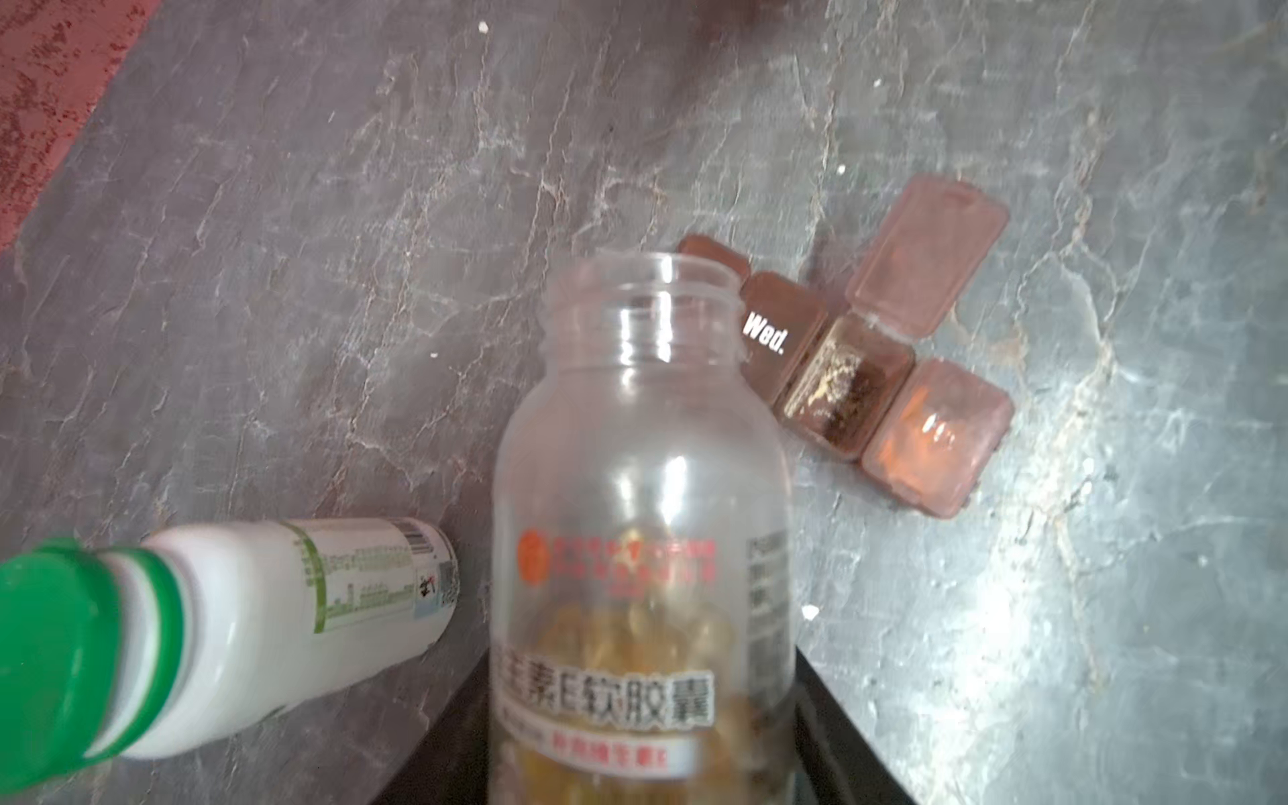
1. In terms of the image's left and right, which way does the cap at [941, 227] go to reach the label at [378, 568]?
left
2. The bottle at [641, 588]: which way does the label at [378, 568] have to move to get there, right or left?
right
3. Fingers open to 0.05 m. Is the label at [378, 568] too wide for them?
No.
